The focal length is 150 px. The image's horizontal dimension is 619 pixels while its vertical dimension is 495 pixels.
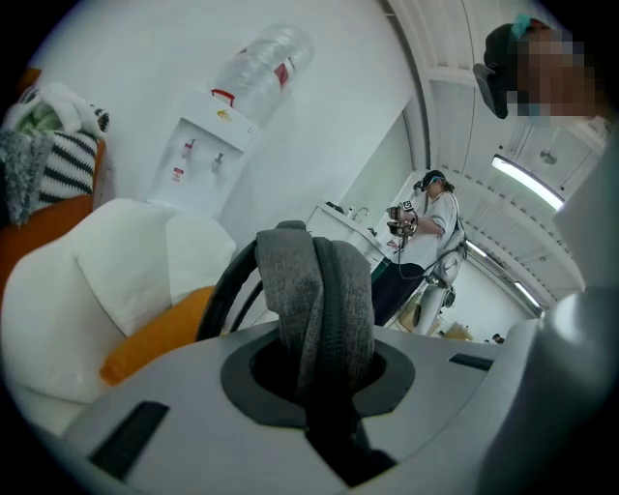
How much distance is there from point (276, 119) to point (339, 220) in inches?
30.40

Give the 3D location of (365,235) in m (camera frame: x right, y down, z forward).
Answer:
(0.351, -0.078, 0.926)

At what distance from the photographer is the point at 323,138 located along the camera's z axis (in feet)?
2.88

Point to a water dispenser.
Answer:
[208,144]

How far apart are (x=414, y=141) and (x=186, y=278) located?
9.726ft

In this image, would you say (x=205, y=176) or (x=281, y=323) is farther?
(x=205, y=176)

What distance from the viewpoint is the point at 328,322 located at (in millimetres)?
66

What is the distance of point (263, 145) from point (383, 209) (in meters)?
2.21

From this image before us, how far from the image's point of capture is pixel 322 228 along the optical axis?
3.713 ft

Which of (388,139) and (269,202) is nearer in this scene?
(269,202)

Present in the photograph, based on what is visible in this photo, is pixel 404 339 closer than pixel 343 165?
Yes

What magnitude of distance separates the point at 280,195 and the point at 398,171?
2.11 metres

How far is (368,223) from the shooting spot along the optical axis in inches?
88.03

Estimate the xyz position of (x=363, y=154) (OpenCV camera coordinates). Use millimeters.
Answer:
(475, -862, 1175)

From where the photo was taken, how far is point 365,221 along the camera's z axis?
2133 mm

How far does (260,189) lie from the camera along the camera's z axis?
0.85 m

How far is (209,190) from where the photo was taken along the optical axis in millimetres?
449

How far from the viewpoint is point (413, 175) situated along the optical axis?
2.36 meters
